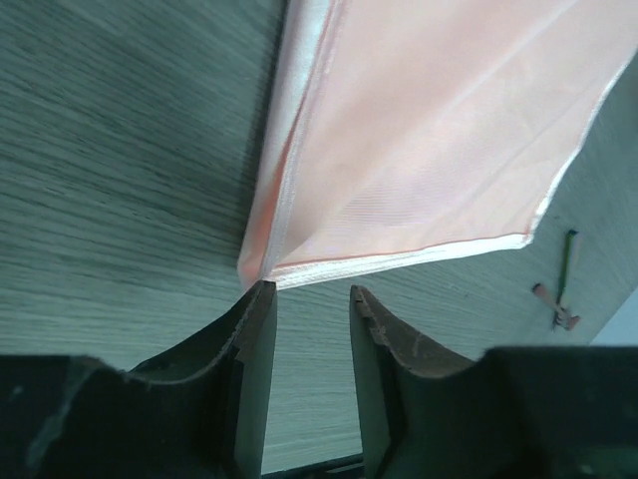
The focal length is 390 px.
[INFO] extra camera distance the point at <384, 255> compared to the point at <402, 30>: 6.5 cm
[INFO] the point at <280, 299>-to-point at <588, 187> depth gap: 14.6 cm
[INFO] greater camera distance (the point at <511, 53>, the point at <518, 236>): The point at <518, 236>
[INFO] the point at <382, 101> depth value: 15.6 cm
